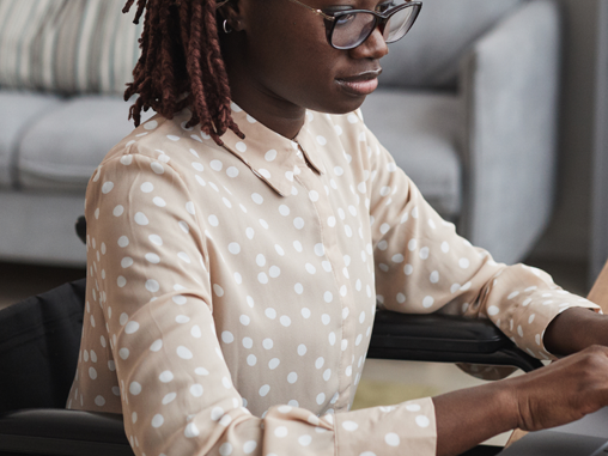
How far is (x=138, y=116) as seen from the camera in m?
1.17

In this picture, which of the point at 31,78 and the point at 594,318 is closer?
the point at 594,318

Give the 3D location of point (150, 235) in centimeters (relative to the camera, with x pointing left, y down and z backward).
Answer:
(11, 1, -100)

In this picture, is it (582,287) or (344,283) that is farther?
(582,287)

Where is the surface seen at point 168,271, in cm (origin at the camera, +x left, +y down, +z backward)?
(10, 3, -99)

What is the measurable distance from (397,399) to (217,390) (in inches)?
71.2

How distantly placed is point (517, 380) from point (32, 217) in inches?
90.2

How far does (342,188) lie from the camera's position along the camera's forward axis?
4.03 ft

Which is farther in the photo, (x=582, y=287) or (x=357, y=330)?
(x=582, y=287)

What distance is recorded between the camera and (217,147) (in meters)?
1.11

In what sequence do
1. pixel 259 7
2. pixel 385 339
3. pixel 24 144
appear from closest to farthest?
pixel 259 7, pixel 385 339, pixel 24 144

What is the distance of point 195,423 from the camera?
93 cm

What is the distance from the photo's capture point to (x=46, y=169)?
303cm

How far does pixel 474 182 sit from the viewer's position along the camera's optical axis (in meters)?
2.86

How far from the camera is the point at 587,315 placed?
4.00 feet

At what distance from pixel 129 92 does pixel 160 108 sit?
2.7 inches

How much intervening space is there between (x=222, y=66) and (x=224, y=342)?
218 mm

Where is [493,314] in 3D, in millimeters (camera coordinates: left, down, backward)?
(-174, 80, -1301)

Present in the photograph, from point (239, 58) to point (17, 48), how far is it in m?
2.49

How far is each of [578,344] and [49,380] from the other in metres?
0.46

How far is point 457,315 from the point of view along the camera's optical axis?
4.36ft

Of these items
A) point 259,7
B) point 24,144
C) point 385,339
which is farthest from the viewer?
point 24,144

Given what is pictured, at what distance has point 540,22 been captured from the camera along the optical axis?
323cm
